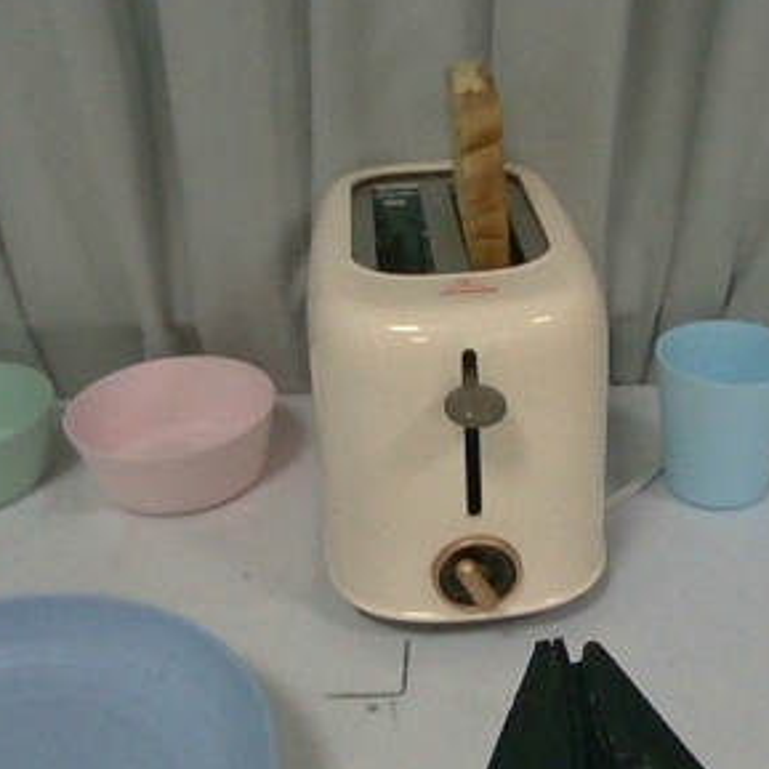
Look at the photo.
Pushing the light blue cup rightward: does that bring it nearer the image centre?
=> no
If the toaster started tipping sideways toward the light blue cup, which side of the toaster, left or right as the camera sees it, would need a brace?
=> right
